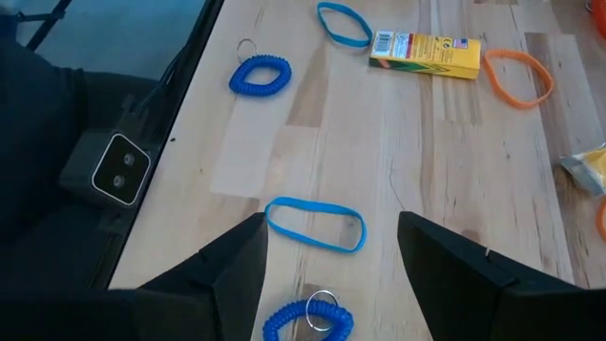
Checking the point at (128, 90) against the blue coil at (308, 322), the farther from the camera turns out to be the point at (128, 90).
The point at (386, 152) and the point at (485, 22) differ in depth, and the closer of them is the point at (386, 152).
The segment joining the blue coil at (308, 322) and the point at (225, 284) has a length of 0.16 m.
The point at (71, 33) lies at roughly 1.61 m from the camera.
